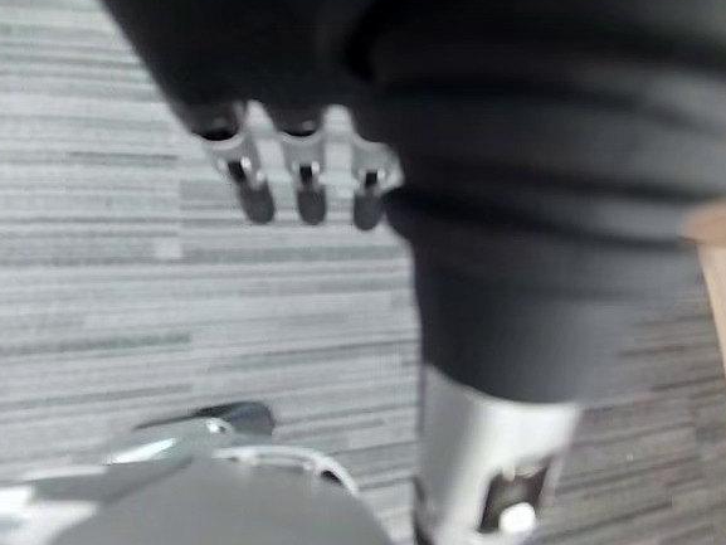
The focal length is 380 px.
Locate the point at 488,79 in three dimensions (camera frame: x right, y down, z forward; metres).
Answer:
(0.013, -0.020, 0.041)

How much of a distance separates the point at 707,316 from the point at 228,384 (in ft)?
3.199

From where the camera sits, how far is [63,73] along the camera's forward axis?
600 mm

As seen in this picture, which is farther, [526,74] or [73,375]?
[73,375]

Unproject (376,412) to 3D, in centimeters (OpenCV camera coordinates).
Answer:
(2.2, 22.2, 59.9)

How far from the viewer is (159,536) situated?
91 millimetres

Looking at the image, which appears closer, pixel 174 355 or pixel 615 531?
pixel 174 355

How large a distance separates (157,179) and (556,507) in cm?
85.6

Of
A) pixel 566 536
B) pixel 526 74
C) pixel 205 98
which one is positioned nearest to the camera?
pixel 526 74

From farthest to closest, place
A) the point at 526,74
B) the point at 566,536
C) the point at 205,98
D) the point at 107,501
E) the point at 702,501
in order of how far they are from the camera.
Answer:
the point at 702,501
the point at 566,536
the point at 107,501
the point at 205,98
the point at 526,74

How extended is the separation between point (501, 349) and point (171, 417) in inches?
22.95

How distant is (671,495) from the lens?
0.705 metres

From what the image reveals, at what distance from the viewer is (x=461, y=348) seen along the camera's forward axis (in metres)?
0.063

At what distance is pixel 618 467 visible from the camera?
688mm

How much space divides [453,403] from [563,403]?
1.8 cm

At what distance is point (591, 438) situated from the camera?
68.6 cm

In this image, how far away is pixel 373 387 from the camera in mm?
606

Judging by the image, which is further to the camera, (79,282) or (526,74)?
(79,282)

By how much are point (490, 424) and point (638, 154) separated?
0.048 metres

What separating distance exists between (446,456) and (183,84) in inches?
3.23

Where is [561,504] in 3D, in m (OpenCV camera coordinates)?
(0.347, 0.404, 0.645)

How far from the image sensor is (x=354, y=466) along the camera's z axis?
1.877 ft

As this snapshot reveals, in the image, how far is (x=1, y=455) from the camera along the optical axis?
0.474 m
